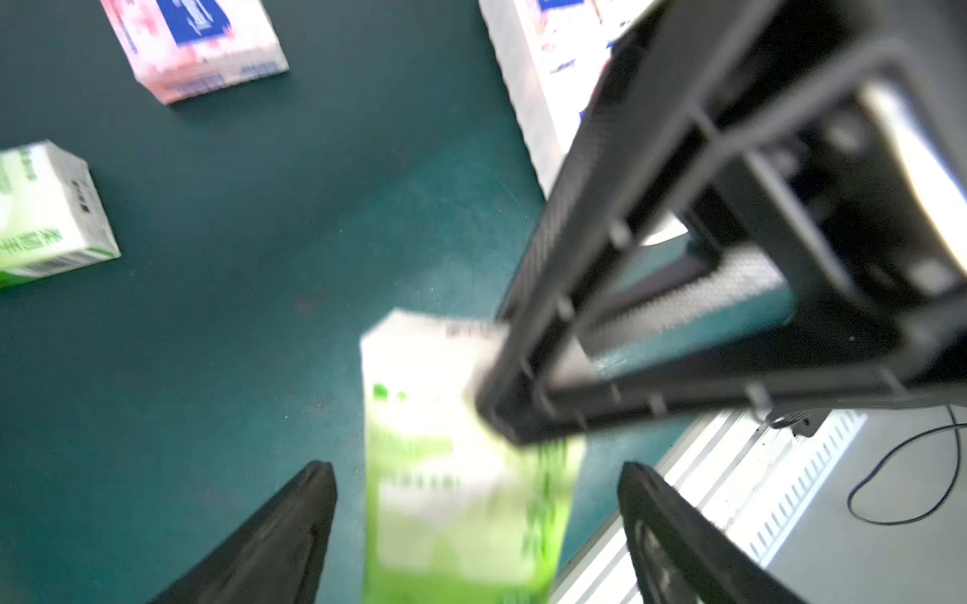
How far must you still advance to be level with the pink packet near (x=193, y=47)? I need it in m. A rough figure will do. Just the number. 0.16
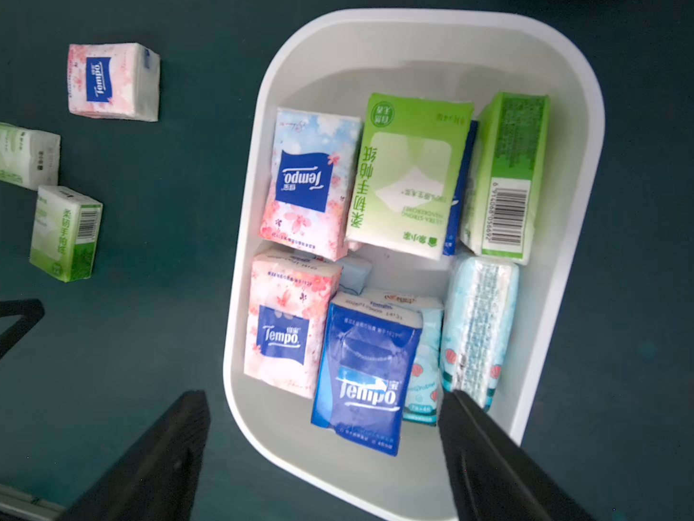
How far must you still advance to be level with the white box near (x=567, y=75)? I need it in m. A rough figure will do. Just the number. 0.09
